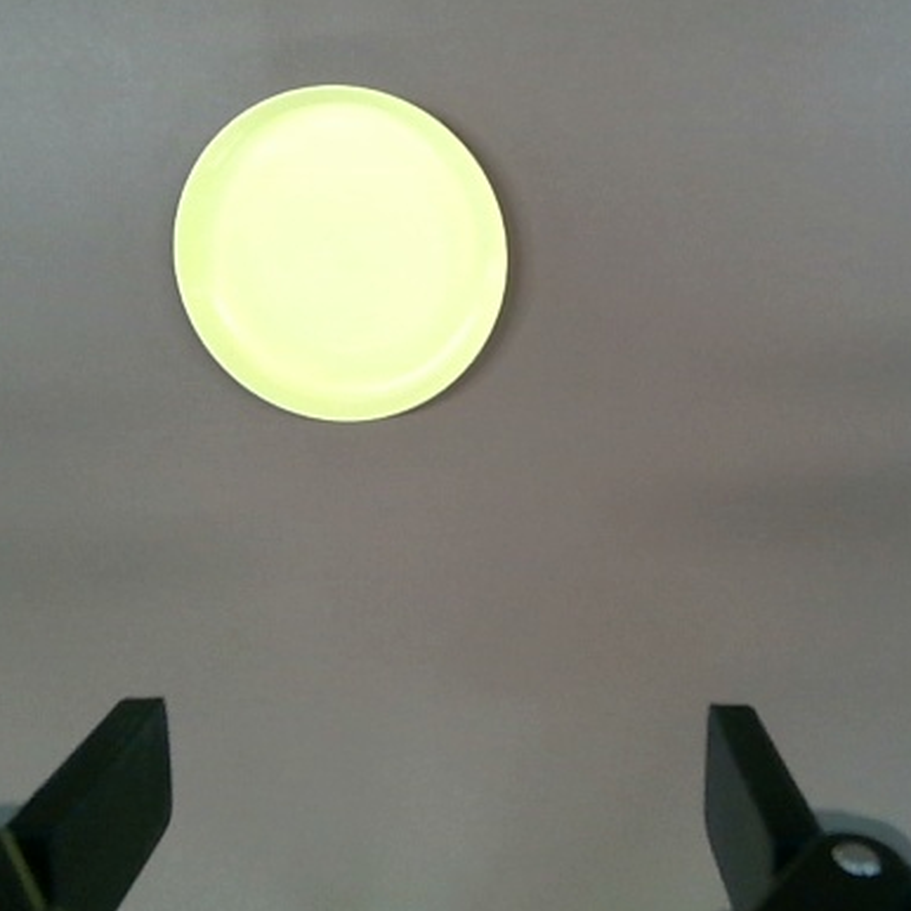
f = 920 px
Q1. teleop here, will the yellow plate fit between the pads at 50 cm open?
A1. Yes

Q2. What distance is the yellow plate from the camera at, in centimetres? A rough figure will do. Reply in plain English.
A2. It's 51 cm away.

